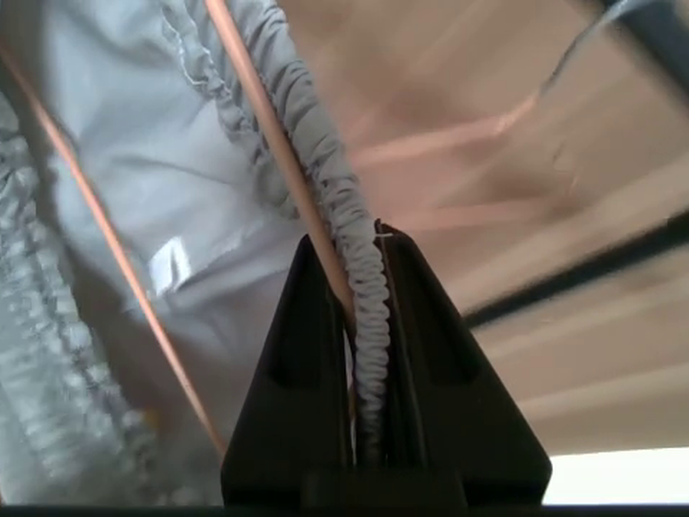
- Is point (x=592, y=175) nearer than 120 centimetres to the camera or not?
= Yes
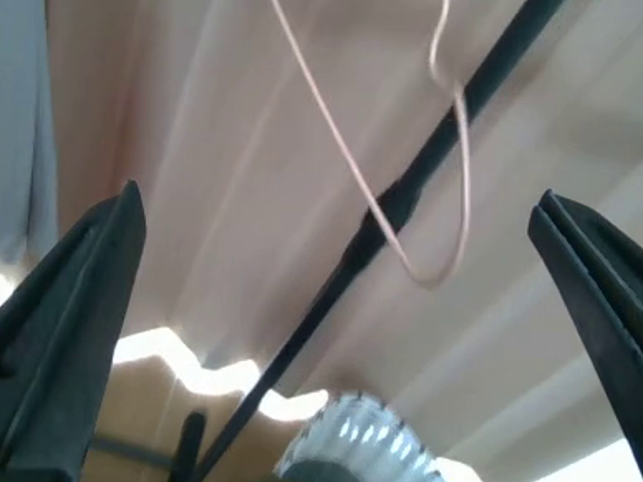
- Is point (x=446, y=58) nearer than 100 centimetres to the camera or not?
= Yes
